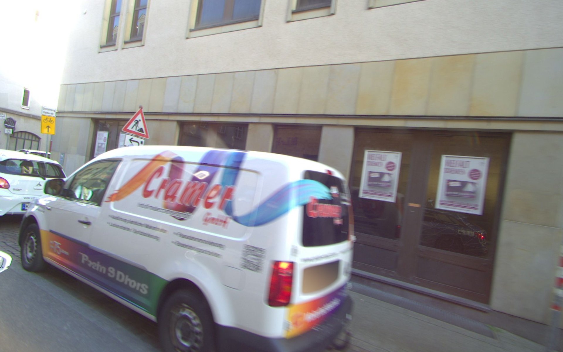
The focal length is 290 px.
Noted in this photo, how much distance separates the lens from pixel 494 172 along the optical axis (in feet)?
14.6

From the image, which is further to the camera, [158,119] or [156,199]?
[158,119]

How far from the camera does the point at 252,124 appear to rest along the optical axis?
6.55m

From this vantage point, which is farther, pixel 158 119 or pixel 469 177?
pixel 158 119

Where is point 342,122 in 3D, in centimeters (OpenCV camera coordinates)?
(114, -112, 550)

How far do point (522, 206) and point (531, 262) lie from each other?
77cm

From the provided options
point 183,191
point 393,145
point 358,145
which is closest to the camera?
point 183,191

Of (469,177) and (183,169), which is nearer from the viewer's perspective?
(183,169)

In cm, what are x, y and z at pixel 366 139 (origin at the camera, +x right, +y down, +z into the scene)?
(157, -79, 540)

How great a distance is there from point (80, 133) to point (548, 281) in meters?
12.7

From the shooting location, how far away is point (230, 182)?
2.37 meters

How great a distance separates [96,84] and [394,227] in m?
10.3

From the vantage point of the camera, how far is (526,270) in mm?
4110

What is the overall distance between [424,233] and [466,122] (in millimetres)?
1832

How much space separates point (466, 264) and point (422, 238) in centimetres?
70

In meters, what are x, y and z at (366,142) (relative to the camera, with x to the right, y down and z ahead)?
(1.58, -0.75, 5.44)

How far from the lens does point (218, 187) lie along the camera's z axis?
2411mm

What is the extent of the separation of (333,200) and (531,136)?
12.0ft

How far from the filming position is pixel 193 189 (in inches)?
99.3

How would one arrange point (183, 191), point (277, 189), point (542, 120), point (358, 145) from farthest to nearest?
1. point (358, 145)
2. point (542, 120)
3. point (183, 191)
4. point (277, 189)

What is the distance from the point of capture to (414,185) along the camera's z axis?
196 inches

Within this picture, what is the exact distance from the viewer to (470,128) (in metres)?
4.52

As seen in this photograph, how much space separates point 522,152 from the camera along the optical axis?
4196 millimetres
